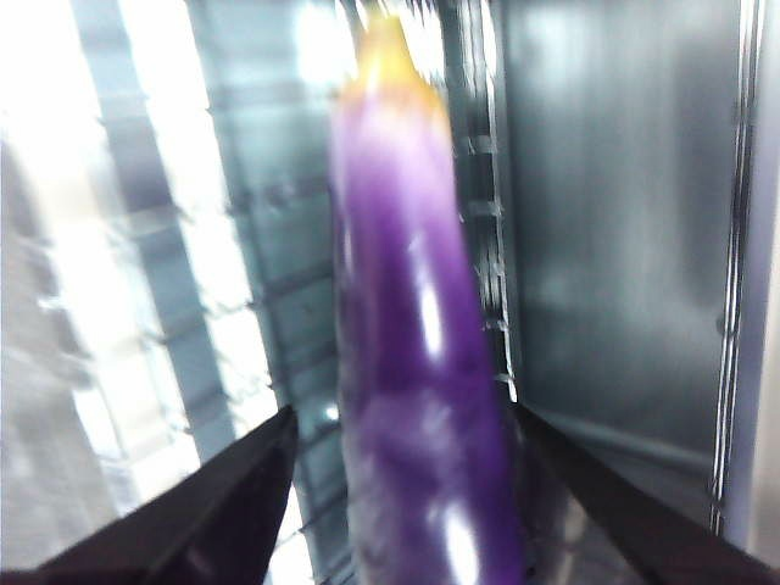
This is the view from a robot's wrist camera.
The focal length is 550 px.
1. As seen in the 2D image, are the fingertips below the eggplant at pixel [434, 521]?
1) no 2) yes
1)
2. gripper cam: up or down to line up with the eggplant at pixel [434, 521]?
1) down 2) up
1)
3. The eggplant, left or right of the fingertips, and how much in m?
right 0.006 meters
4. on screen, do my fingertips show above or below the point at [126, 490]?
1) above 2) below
1)
